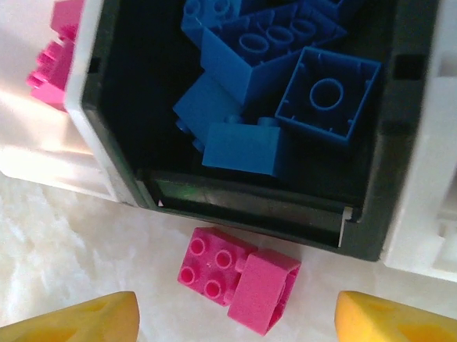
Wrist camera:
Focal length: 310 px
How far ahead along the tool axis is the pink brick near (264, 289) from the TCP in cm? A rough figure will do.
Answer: 3 cm
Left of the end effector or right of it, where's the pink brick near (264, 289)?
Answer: right
